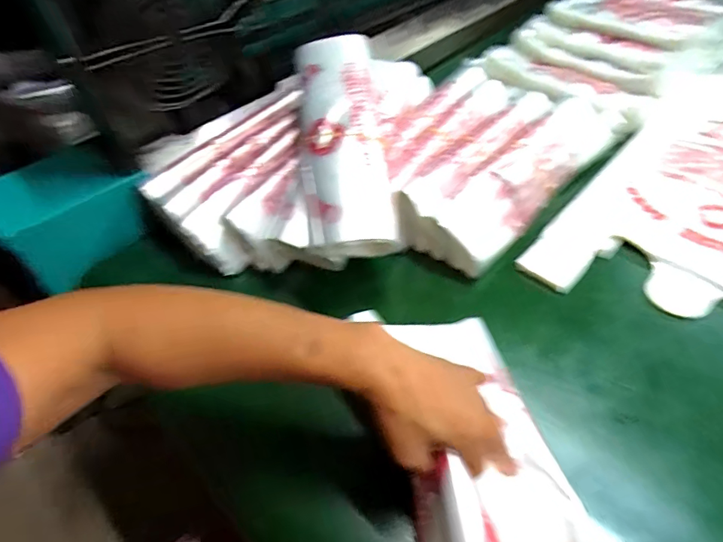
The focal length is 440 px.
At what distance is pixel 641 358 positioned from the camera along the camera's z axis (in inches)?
16.43

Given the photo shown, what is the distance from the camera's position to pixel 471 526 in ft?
0.934

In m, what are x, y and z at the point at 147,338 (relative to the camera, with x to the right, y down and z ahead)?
(-0.135, 0.043, 0.288)

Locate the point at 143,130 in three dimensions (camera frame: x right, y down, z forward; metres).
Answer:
(-0.286, -0.185, 0.599)

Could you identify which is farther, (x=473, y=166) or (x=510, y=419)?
(x=473, y=166)

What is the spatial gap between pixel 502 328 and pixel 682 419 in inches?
6.89

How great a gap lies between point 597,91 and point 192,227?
1.979ft

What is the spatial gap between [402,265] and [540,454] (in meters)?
0.261

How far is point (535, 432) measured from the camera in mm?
385

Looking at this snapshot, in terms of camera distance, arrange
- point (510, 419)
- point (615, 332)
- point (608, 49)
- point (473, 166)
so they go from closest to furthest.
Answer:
point (510, 419) → point (615, 332) → point (473, 166) → point (608, 49)

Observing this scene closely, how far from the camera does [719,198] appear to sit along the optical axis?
524 mm

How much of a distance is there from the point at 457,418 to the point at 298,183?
1.072 feet

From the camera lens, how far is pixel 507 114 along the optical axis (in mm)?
590

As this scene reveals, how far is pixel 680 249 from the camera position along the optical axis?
483 mm

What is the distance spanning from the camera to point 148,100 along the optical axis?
0.544 meters

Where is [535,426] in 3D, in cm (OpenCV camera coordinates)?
(15.8, 14.0, 38.9)

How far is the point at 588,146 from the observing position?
576mm

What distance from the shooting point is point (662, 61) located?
26.30 inches

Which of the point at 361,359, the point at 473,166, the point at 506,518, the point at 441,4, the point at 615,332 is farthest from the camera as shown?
the point at 441,4

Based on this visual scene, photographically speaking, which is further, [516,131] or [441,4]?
[441,4]

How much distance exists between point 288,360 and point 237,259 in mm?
270

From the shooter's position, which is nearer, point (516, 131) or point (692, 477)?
point (692, 477)

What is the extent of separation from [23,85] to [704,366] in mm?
1881
